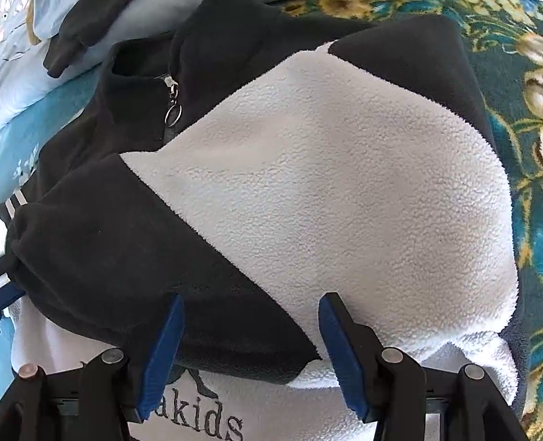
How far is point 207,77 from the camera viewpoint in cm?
15.9

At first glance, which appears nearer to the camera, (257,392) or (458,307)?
(458,307)

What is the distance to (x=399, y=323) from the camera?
3.81 inches

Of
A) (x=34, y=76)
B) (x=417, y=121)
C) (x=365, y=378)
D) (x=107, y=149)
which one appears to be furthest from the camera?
(x=34, y=76)

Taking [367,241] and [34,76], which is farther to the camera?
[34,76]

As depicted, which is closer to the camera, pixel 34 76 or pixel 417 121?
pixel 417 121

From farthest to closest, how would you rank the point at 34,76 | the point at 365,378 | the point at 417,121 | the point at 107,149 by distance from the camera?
1. the point at 34,76
2. the point at 107,149
3. the point at 417,121
4. the point at 365,378

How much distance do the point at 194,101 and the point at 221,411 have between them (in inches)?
6.94

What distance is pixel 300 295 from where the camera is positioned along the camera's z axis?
0.114 meters

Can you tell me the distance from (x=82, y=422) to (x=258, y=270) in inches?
3.48

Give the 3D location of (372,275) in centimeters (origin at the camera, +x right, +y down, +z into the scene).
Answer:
(3.8, 2.1, 10.6)

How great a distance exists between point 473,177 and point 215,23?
16.0 cm

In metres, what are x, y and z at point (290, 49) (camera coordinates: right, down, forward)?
(0.012, -0.096, 0.146)

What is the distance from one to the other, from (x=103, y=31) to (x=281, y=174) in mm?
240

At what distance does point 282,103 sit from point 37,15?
30.8cm

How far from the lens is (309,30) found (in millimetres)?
143

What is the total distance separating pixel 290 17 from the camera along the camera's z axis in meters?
0.147

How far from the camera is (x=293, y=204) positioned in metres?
0.121

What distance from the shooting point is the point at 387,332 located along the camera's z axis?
0.320ft

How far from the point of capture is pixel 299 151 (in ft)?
0.400

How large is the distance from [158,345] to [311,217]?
2.92 inches

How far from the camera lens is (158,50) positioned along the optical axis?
0.205 meters

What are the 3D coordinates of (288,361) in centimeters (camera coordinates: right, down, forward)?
(0.8, 5.7, 10.9)
